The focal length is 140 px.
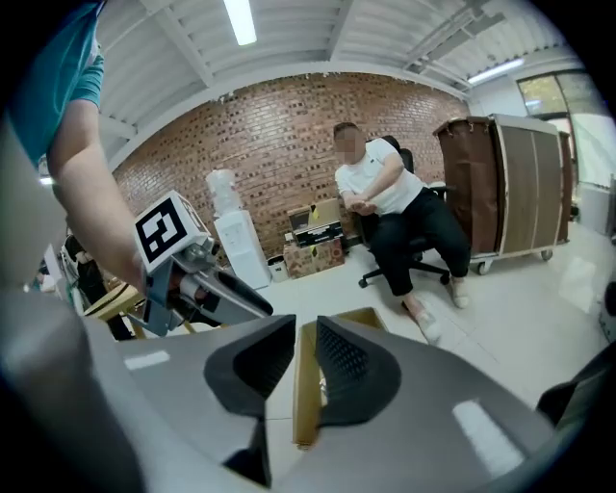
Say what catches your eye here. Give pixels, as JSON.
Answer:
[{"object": "ceiling strip lamp", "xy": [241, 19]}]

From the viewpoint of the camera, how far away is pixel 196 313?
14.5 cm
